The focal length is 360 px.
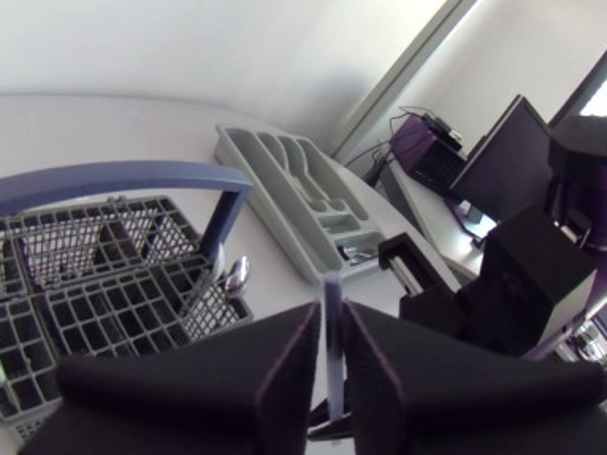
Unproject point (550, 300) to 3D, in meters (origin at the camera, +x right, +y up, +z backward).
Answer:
(0.085, -0.026, -0.102)

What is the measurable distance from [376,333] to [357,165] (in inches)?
62.69

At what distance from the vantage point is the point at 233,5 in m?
0.657

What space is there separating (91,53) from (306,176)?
522 millimetres

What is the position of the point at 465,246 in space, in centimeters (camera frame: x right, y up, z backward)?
(58.6, -7.2, -121.3)

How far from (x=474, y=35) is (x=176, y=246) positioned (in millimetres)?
2095

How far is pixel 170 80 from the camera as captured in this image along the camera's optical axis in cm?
70.8

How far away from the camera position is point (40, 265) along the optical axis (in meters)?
0.201

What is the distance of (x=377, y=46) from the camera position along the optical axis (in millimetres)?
1161

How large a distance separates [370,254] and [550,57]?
198.6 cm

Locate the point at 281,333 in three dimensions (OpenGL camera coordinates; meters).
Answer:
(-0.004, -0.020, -0.066)

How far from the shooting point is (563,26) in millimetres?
1523

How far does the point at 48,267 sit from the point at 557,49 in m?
2.488

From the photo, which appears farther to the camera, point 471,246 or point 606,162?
point 471,246

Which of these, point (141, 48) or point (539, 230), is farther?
point (141, 48)

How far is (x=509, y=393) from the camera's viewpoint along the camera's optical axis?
1.45 inches

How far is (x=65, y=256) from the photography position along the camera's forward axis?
0.742 ft

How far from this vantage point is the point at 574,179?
12.6 cm

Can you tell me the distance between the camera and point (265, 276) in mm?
517

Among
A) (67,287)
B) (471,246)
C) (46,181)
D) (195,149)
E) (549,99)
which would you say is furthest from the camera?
(549,99)

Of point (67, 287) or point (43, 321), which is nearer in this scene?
point (43, 321)

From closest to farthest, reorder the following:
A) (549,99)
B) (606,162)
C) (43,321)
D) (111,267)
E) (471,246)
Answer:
(606,162), (43,321), (111,267), (471,246), (549,99)

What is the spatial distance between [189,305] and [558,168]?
258 mm
